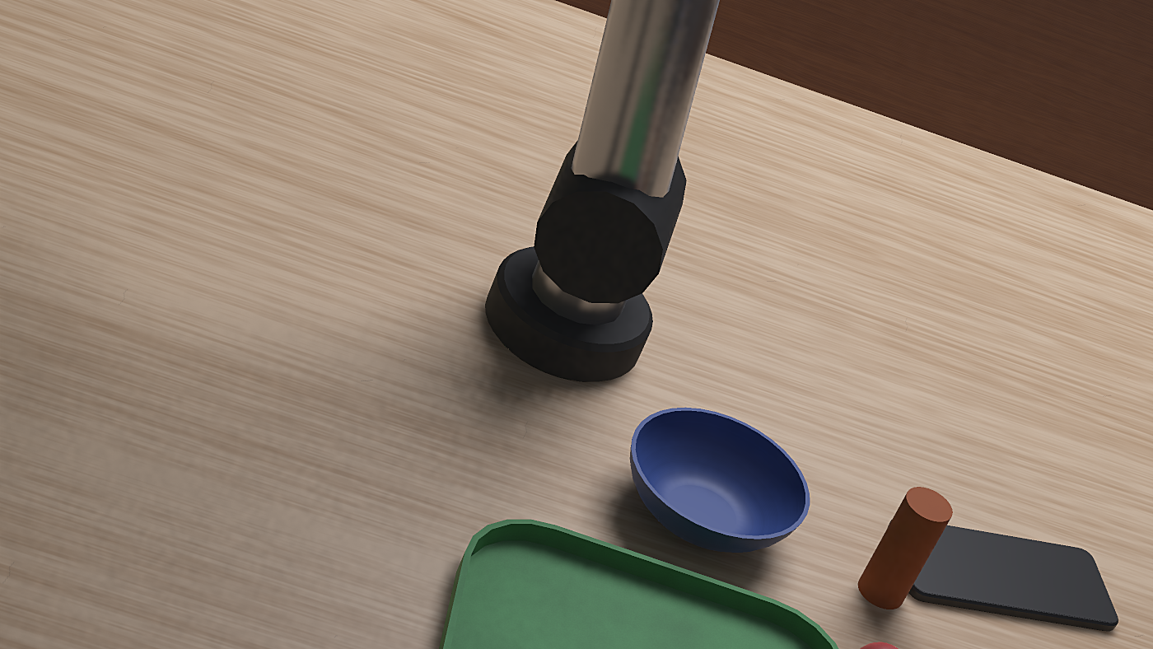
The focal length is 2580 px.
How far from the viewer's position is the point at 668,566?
163.4 cm

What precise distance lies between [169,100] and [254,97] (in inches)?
2.76

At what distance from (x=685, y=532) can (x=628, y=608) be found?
0.231ft

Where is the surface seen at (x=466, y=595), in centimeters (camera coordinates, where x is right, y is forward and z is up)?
(-6.7, 157.1, -16.5)

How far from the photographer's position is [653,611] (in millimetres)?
1618

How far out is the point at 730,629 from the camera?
1.629m

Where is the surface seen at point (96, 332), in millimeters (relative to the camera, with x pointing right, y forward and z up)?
(-308, 1654, -5)

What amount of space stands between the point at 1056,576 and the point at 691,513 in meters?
0.270

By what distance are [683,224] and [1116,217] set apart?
0.456 meters

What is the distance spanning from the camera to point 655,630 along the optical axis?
160.5cm

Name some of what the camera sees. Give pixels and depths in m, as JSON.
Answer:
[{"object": "cylinder", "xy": [905, 548], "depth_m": 1.673}]

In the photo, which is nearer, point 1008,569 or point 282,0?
point 1008,569

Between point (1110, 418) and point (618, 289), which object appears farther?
point (1110, 418)

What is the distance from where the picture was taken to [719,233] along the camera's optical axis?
1.998 metres

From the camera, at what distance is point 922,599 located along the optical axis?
1719 millimetres

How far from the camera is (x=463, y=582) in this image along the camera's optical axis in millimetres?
1557

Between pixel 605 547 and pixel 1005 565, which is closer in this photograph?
pixel 605 547

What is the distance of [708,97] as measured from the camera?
2.160 m
